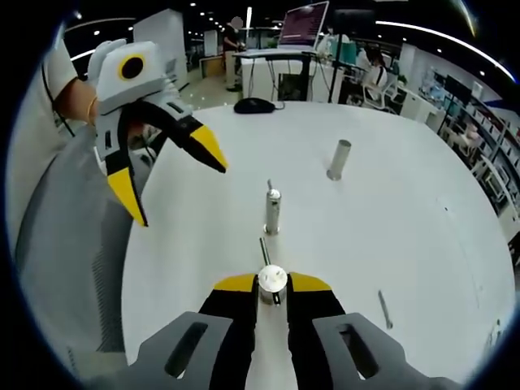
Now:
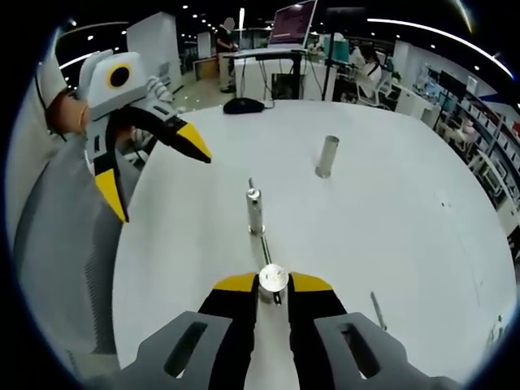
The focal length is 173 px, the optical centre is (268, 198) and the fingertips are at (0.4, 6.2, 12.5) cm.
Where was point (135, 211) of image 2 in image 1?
[148, 212]
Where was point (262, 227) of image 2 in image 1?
[277, 227]
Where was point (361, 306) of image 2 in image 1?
[365, 306]
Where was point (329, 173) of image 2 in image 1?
[340, 176]
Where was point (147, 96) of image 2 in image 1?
[162, 90]
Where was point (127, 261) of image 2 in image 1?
[138, 260]
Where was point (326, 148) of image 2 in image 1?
[338, 152]
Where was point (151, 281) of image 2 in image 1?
[161, 281]
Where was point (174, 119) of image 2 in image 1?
[188, 118]
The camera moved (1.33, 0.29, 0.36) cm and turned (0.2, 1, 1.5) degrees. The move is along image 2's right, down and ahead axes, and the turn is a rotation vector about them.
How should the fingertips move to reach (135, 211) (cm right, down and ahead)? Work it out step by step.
Same point in image 1: (148, 212)
Lens distortion: too large to triangulate
Depth by eye ≈ 20.5 cm
Right of the camera ≈ -20.3 cm
Down from the camera ≈ 2.0 cm
Offset = (right, down, depth) - fingertips = (-20.3, 2.0, 20.5) - (0.4, 6.2, 12.5) = (-20.7, -4.2, 8.0) cm
Would the fingertips close on that exact spot? no
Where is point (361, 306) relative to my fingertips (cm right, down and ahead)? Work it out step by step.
Same point in image 1: (365, 306)
Lens distortion: too large to triangulate
Depth by eye ≈ 13.4 cm
Right of the camera ≈ 9.6 cm
Down from the camera ≈ 11.3 cm
Offset = (right, down, depth) - fingertips = (9.6, 11.3, 13.4) - (0.4, 6.2, 12.5) = (9.2, 5.1, 0.9) cm
Would the fingertips close on that exact spot? no
